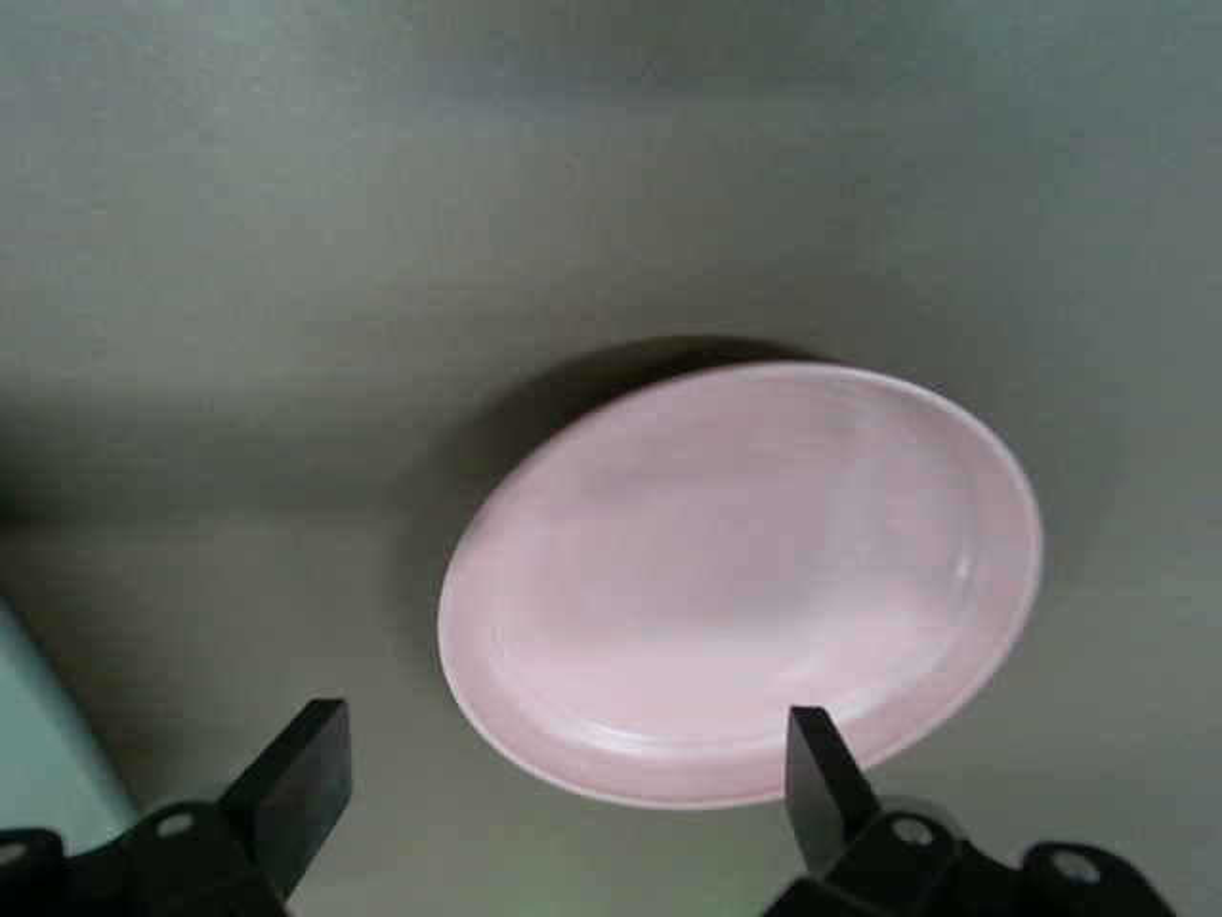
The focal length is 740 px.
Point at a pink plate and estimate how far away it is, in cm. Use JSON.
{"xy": [743, 574], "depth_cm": 26.1}
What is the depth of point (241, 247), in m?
0.187
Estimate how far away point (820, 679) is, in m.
0.293
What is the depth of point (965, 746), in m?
0.337
